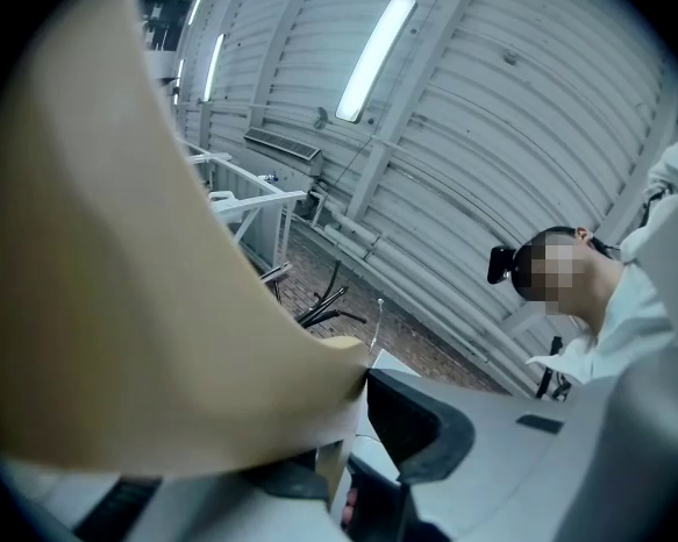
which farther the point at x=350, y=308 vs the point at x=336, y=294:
The point at x=350, y=308.
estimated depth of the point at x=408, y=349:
1.24 metres.
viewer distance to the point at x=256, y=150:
1.98 metres.
